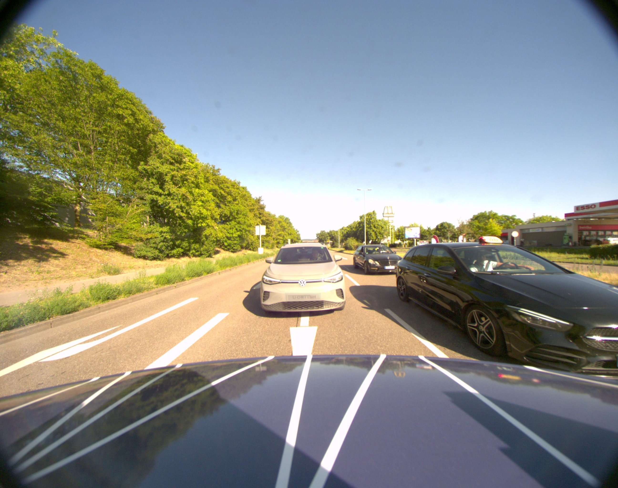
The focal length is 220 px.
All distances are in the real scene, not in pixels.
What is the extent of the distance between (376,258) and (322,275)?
6652mm

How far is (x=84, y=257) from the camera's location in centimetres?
1154

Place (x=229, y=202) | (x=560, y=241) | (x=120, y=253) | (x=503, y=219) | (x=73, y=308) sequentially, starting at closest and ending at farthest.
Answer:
(x=73, y=308) < (x=120, y=253) < (x=229, y=202) < (x=560, y=241) < (x=503, y=219)

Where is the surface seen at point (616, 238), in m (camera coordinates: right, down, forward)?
(48.97, -1.22, 34.66)

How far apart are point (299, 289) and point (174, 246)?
16.2m

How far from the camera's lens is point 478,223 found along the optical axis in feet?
210

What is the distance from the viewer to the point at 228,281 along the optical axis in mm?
10851

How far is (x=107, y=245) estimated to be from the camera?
1307 centimetres

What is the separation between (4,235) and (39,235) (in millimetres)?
1357

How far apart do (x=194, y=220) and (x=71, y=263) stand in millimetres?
7949

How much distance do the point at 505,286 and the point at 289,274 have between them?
3.72 meters

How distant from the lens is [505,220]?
209 ft

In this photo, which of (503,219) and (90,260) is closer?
(90,260)

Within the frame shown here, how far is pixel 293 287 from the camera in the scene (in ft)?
14.1

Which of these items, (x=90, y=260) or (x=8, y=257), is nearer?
(x=8, y=257)

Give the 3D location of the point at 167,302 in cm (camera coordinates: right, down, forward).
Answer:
(-462, 181, 703)

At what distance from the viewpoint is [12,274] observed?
8140mm

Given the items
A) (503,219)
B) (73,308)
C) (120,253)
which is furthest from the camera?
(503,219)

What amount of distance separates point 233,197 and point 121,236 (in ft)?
61.7

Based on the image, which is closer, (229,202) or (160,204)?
(160,204)

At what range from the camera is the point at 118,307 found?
611cm

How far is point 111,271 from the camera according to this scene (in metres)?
10.9

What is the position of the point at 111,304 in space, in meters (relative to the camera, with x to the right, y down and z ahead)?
(-5.61, 1.64, 6.14)
